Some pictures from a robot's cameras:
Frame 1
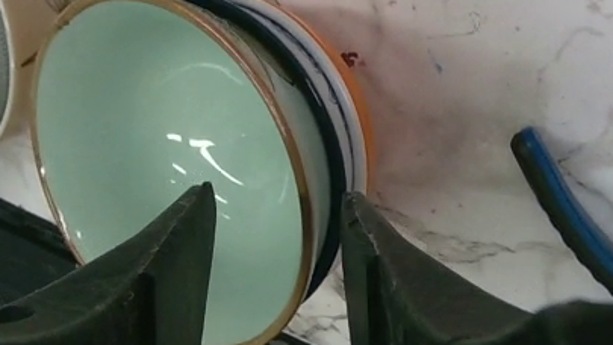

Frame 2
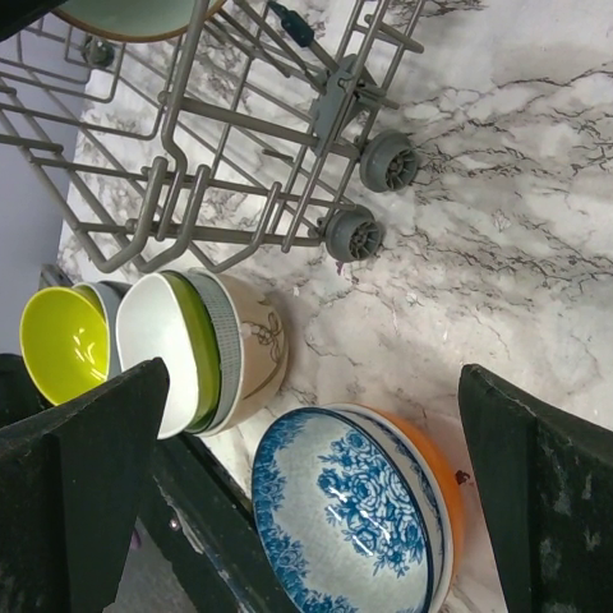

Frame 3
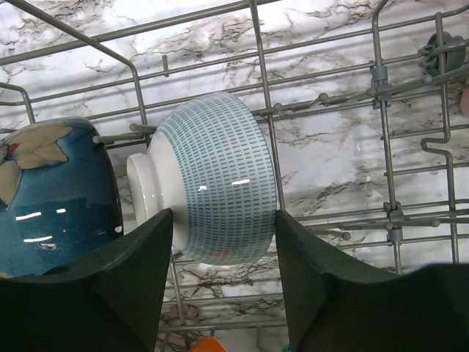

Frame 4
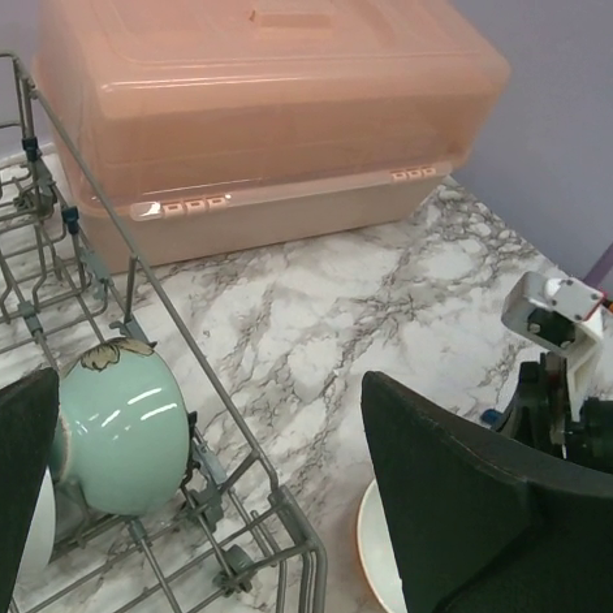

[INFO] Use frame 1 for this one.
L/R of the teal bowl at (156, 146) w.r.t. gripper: left
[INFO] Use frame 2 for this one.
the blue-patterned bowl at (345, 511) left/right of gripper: right
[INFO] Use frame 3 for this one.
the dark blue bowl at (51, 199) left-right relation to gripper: left
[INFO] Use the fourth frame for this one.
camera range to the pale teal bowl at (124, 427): 11.7 inches
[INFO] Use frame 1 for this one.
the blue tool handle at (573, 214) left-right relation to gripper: right
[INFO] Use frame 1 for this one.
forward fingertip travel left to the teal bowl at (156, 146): 2.4 inches
